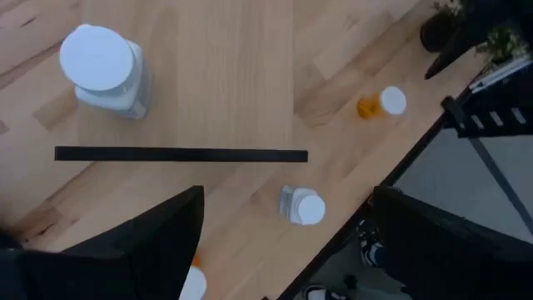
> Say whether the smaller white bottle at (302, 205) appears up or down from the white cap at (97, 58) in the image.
down
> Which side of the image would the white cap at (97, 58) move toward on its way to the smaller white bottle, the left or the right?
right
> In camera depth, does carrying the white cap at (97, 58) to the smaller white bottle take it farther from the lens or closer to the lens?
farther
